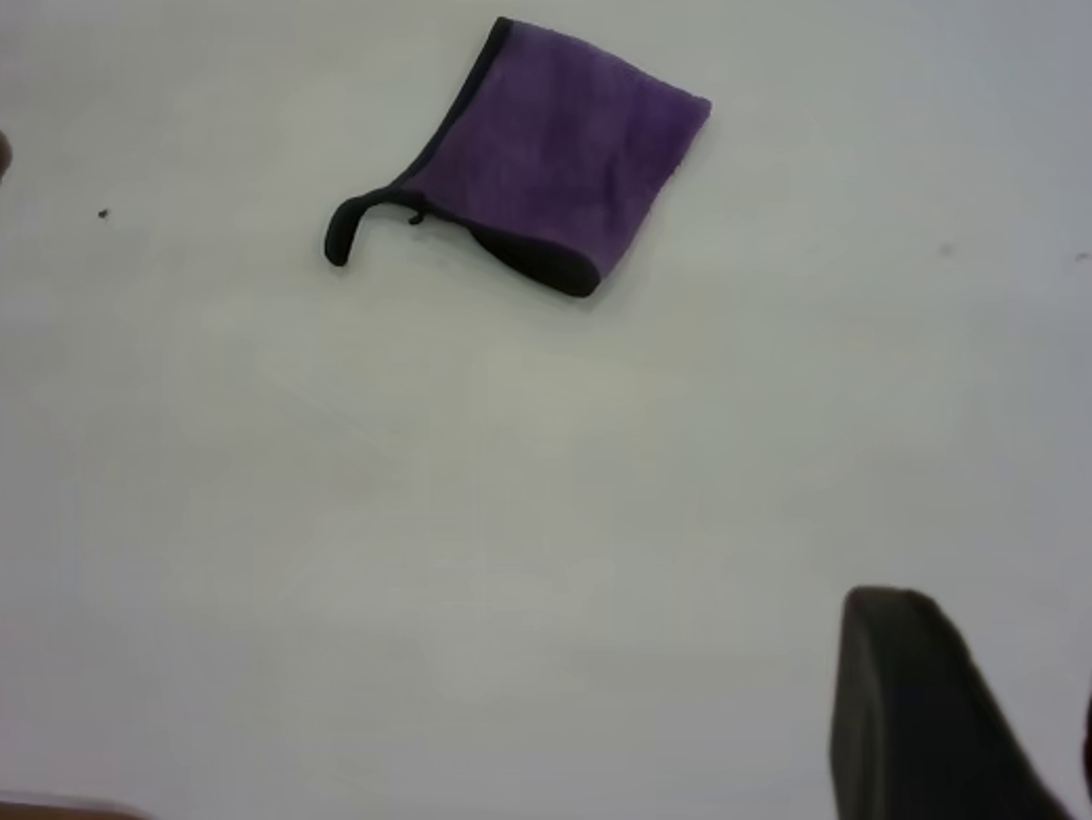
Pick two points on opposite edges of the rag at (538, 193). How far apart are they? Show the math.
True size ≈ 10.5 cm
Edges: (436, 131), (627, 248)
Apparent size = √((627 - 436)² + (248 - 131)²) = 224 px
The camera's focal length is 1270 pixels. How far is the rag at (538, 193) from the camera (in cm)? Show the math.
Depth = focal length · true size / apparent size = 1270 · 10.5 / 224 = 59.5 cm
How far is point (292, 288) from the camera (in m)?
0.54
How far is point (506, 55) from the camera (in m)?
0.60
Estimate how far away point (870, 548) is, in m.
0.49
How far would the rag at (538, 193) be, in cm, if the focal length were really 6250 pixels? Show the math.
Depth = focal length · true size / apparent size = 6250 · 10.5 / 224 = 293.0 cm
